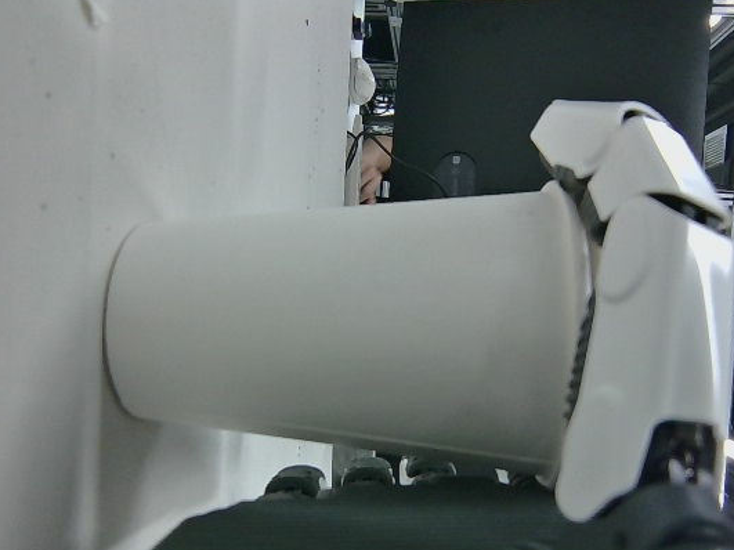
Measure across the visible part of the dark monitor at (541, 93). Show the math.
Physical size: about 31.1 cm
Edges: (397, 97), (705, 90)
Size in pixels = sqrt((705 - 397)^2 + (97 - 90)^2) = 308 px
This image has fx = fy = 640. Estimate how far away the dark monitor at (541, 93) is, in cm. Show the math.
Depth = focal length * physical size / size in pixels = 640 * 31.1 / 308 = 64.6 cm
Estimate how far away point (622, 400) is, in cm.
8.0
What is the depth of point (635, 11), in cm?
64.5
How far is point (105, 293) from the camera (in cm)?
14.9
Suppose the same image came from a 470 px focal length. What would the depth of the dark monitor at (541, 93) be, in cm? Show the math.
Depth = focal length * physical size / size in pixels = 470 * 31.1 / 308 = 47.5 cm
